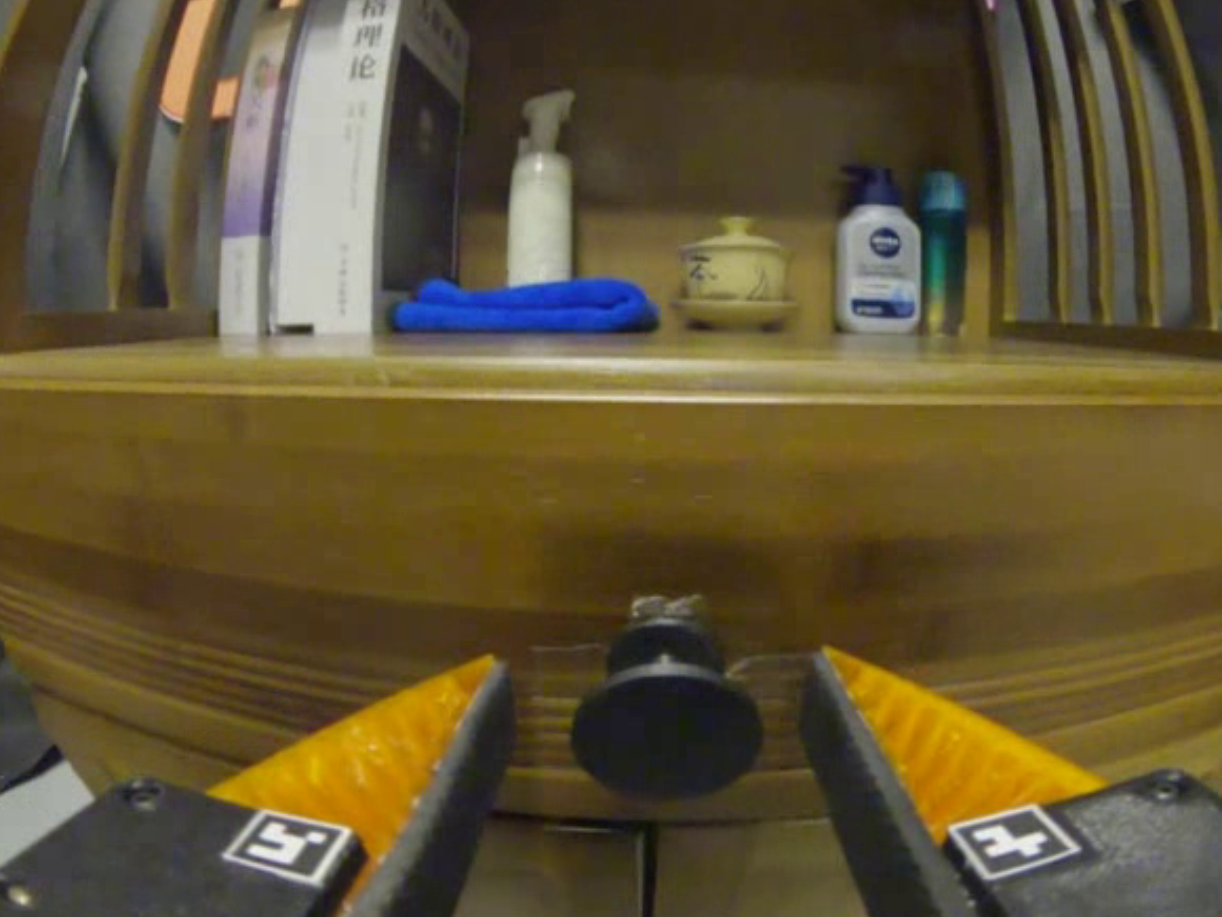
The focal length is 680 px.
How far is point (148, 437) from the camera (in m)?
0.145
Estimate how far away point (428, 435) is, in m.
0.146
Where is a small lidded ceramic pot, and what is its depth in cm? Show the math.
Pixel: (734, 268)
Edge pixels: (682, 271), (789, 276)
Size in pixels = sqrt((789 - 682)^2 + (276 - 271)^2) = 107 px
True size ≈ 6.9 cm
Depth = focal length * true size / size in pixels = 680 * 6.9 / 107 = 43.9 cm
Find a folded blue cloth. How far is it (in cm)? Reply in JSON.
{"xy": [531, 308], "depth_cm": 35.3}
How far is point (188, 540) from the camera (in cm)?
14.8
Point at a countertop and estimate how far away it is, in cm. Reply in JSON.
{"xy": [645, 363], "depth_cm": 15.7}
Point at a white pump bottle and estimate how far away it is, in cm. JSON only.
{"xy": [877, 256], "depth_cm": 45.2}
